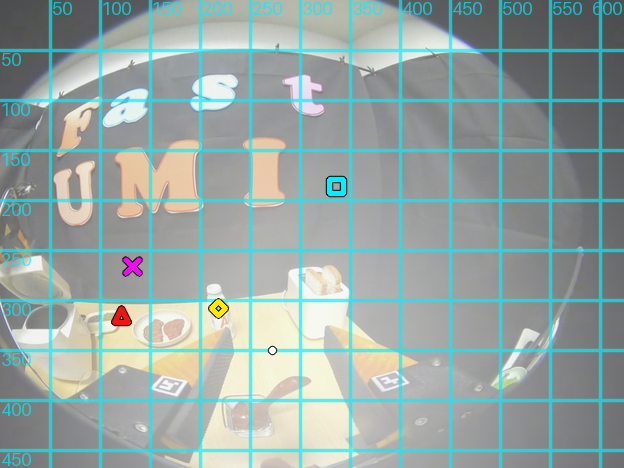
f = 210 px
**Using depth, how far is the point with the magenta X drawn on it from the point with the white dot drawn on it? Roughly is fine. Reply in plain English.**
The point with the magenta X drawn on it and the point with the white dot drawn on it sit about 0.67 metres from each other.

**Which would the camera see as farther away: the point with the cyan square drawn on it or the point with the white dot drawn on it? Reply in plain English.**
Of the point with the cyan square drawn on it and the point with the white dot drawn on it, the camera is farther from the point with the cyan square drawn on it.

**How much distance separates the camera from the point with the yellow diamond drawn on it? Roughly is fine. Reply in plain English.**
The point with the yellow diamond drawn on it appears at a camera distance of 0.44 metres.

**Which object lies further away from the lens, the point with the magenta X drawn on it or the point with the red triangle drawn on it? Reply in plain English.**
Of the two, the point with the magenta X drawn on it and the point with the red triangle drawn on it, the farther is the point with the magenta X drawn on it.

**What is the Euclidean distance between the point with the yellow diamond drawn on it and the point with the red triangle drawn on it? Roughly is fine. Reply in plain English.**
As the crow flies, the point with the yellow diamond drawn on it to the point with the red triangle drawn on it is 0.48 metres.

